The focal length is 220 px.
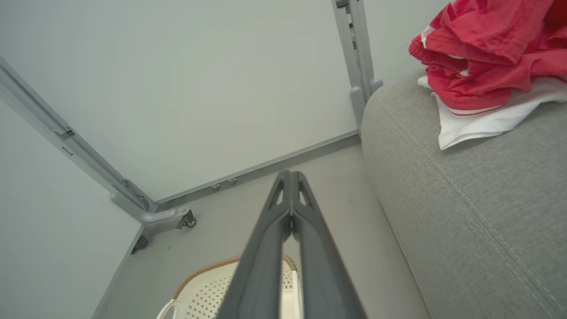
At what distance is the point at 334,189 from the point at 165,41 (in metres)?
0.652

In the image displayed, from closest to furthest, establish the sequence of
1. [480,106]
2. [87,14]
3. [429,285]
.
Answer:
[480,106]
[429,285]
[87,14]

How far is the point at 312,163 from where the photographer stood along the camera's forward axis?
2.738ft

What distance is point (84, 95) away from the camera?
646 mm

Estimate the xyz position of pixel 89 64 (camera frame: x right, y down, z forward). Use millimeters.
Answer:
(-561, -273, 597)

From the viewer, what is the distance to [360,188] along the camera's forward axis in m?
0.658

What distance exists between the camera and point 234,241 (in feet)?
2.271

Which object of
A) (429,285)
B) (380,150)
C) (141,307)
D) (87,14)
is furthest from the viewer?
(141,307)

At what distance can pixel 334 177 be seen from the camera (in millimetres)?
732

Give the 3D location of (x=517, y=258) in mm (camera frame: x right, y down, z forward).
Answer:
(179, 76, 156)

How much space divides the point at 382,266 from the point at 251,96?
574 millimetres

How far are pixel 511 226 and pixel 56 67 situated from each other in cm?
100.3

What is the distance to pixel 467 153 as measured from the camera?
225 millimetres

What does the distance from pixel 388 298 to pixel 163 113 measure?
2.573 ft

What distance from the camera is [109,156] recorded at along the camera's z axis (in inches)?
30.60

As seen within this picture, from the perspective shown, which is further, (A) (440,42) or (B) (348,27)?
(B) (348,27)

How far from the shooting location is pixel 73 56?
0.580 m

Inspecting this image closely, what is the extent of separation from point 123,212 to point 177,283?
1.087 feet

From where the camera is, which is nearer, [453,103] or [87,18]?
[453,103]

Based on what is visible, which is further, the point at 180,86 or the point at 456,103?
the point at 180,86

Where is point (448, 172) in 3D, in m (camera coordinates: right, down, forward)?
(0.178, 0.014, 0.230)

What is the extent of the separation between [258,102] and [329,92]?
0.225m

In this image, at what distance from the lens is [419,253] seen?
276 millimetres
